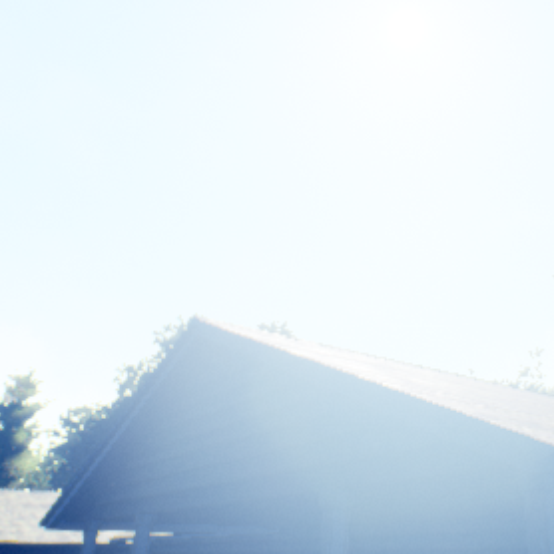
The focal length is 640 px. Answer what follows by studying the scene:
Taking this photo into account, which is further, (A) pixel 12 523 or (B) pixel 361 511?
(A) pixel 12 523

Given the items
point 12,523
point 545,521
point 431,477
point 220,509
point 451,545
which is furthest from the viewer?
point 12,523

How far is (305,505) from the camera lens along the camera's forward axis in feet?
27.3

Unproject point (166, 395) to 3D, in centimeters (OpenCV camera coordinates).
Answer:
(-150, 170, 1015)

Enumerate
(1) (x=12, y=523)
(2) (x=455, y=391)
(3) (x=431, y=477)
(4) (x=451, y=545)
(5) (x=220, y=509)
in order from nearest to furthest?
(3) (x=431, y=477) → (2) (x=455, y=391) → (5) (x=220, y=509) → (4) (x=451, y=545) → (1) (x=12, y=523)

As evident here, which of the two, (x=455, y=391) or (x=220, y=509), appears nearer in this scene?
(x=455, y=391)

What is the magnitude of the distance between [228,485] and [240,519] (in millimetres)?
3837

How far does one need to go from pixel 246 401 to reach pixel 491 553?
5.32 metres

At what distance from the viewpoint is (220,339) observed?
824 centimetres

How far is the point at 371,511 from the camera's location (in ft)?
30.5

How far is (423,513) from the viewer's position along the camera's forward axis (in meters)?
9.62

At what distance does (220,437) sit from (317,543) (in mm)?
7372

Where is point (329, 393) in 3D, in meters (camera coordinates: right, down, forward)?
(0.60, 1.18, 6.73)

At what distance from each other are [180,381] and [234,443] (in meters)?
1.88

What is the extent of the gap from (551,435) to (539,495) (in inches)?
20.0

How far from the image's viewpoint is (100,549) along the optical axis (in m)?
30.3

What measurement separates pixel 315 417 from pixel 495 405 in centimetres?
203

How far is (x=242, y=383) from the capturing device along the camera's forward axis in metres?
8.60

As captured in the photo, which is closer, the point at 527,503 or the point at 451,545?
the point at 527,503

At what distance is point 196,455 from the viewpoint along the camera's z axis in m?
9.25

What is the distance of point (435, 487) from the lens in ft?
19.4

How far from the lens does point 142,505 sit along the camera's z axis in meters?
10.5

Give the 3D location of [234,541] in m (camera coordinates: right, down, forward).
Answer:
(-0.90, 6.93, 18.20)
